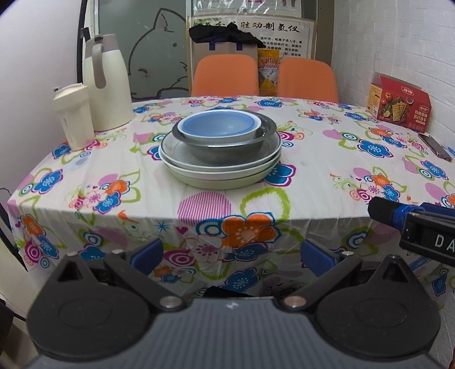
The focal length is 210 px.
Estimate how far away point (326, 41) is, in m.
1.206
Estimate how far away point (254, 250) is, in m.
0.258
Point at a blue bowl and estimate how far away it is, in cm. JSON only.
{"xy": [213, 127], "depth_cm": 32.3}
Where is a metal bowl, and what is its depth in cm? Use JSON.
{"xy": [233, 154], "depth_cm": 24.5}
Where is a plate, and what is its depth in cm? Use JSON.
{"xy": [176, 151], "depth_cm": 28.2}
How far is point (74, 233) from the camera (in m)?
0.251
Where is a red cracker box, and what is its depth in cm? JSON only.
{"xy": [395, 101], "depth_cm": 50.7}
